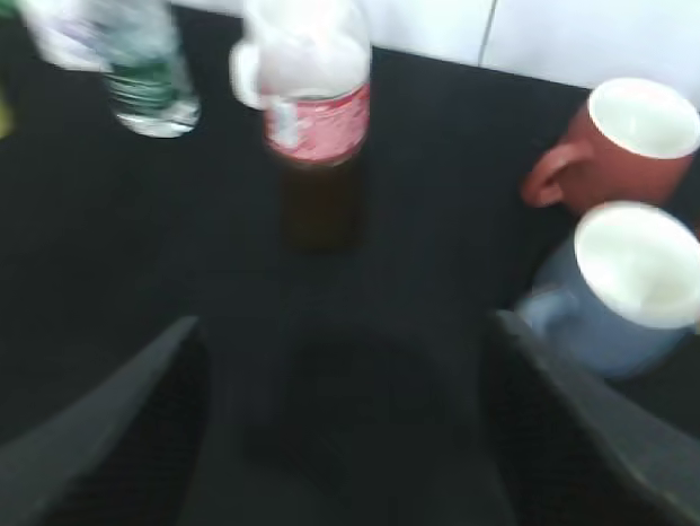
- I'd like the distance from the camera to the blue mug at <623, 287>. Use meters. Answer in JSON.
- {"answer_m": 0.287}
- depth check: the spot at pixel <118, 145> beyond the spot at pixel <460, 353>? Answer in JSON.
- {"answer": true}
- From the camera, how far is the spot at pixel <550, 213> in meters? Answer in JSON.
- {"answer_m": 0.393}
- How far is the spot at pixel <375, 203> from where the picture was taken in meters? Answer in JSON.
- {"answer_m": 0.400}
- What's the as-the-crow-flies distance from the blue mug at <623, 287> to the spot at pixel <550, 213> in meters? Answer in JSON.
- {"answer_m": 0.116}
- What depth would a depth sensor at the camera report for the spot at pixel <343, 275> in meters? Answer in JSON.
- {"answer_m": 0.369}
